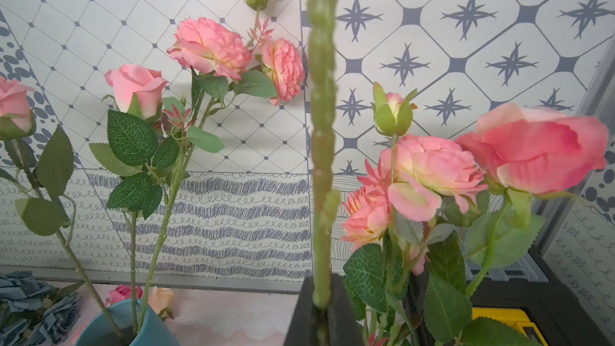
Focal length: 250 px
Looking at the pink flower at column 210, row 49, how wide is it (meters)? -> approx. 0.044 m
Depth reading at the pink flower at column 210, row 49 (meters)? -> approx. 0.228 m
